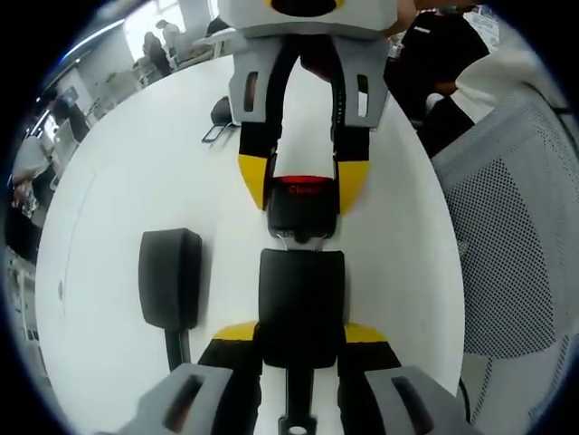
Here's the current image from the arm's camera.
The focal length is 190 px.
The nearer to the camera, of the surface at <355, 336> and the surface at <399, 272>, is the surface at <355, 336>.
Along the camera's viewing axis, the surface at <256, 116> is 10cm out.
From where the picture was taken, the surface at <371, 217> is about 15cm away.
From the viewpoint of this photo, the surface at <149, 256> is 11cm away.
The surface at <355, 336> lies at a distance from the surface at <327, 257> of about 5cm.
